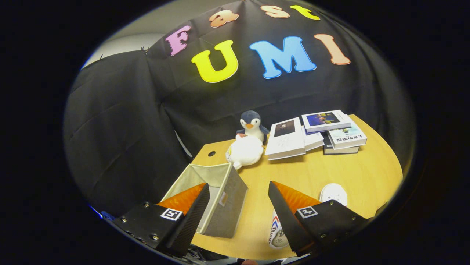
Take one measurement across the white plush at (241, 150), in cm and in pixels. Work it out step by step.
Real size ≈ 14.7 cm
Endpoints: (231, 144), (258, 160)
Size in pixels = √((258 - 231)² + (160 - 144)²) = 31 px
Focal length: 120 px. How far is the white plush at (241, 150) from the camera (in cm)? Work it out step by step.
Depth = focal length × real size / size in pixels = 120 × 14.7 / 31 = 56.9 cm
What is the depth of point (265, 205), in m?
0.331
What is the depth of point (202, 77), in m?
0.743
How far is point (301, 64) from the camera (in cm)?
55.2
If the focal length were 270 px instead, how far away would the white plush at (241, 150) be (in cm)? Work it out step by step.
Depth = focal length × real size / size in pixels = 270 × 14.7 / 31 = 128.0 cm
